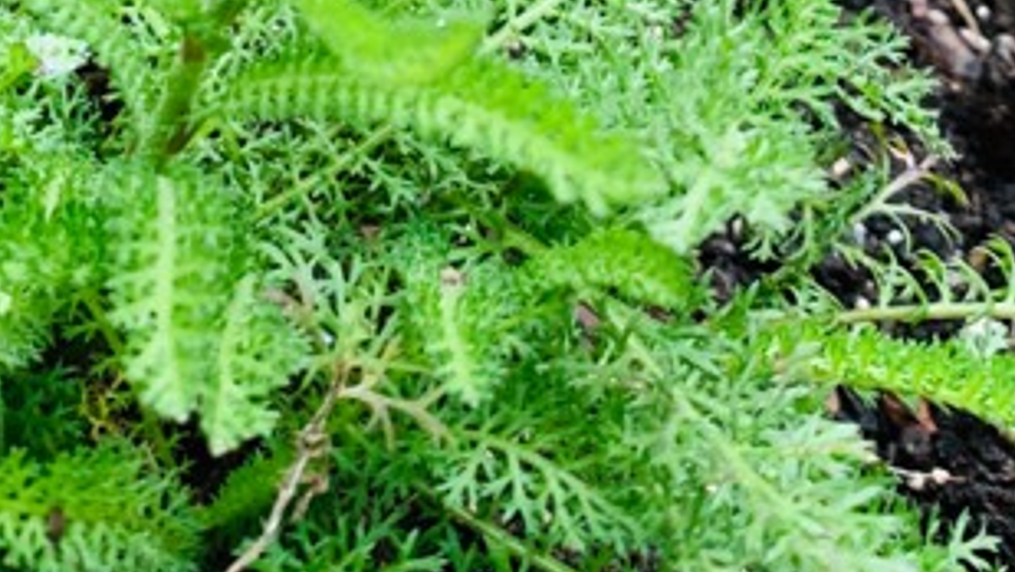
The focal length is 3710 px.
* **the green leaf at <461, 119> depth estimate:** 457 mm
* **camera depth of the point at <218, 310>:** 479 mm
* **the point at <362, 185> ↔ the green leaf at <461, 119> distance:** 81 mm
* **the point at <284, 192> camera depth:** 522 mm
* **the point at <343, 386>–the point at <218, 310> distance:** 25 mm
